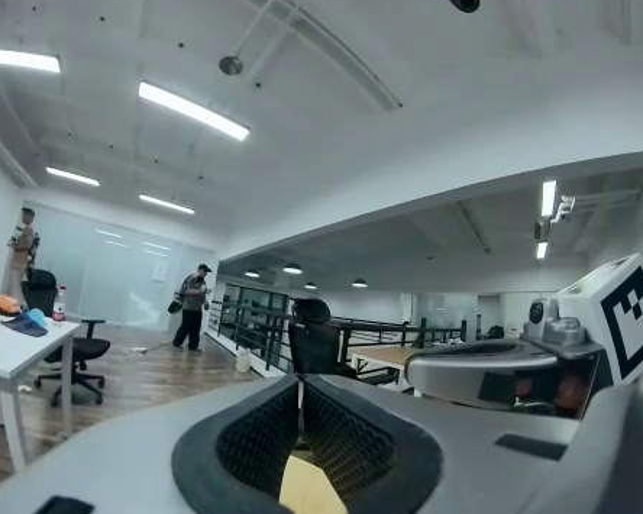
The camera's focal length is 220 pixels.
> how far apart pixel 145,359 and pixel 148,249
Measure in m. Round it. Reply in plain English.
The direct distance between pixel 145,359 and pixel 148,249 works out to 3.23 m.
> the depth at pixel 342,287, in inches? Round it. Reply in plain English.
Looking through the camera, pixel 342,287 is about 256 in away.
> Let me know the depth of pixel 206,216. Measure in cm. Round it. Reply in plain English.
In this image, the depth of pixel 206,216 is roughly 555 cm.
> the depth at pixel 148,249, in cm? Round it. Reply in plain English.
Pixel 148,249 is at a depth of 445 cm.
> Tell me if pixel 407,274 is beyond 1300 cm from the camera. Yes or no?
No
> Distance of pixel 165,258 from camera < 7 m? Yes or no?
Yes
